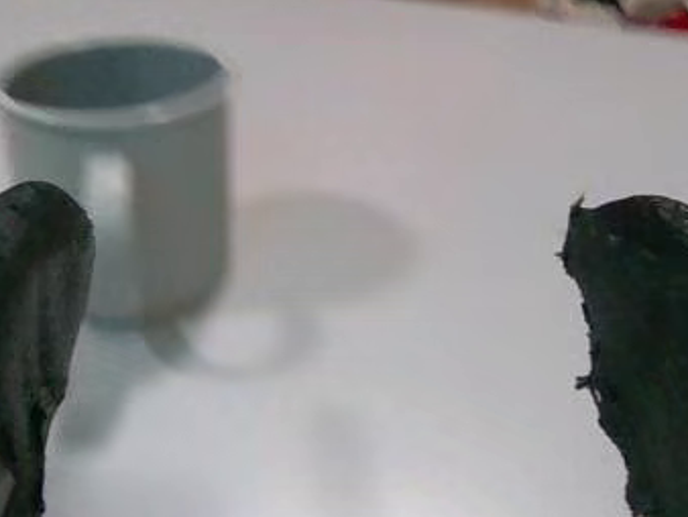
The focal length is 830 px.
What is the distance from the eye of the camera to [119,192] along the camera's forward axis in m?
0.241

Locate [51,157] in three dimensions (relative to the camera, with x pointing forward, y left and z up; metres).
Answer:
(0.237, 0.087, 0.030)

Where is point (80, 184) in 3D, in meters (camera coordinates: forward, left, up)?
(0.241, 0.079, 0.022)

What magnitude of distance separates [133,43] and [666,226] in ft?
0.821

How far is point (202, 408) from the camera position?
10.05 inches

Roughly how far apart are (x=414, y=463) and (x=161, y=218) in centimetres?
10.6

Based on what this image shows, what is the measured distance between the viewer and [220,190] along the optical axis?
0.284 meters

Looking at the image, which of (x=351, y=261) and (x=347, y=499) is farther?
(x=351, y=261)

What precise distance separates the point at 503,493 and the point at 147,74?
0.187 m

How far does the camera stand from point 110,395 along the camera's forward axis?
0.844ft

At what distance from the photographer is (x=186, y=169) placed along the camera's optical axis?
26.0 cm

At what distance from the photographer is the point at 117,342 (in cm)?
27.8

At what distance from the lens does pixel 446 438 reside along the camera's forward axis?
25.0 cm

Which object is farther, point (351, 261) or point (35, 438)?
point (351, 261)

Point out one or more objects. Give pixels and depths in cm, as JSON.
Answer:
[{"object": "mug", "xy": [119, 163], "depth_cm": 24.0}]

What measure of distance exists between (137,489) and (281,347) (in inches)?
2.82

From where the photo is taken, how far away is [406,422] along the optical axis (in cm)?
25.4

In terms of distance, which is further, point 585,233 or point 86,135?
point 86,135
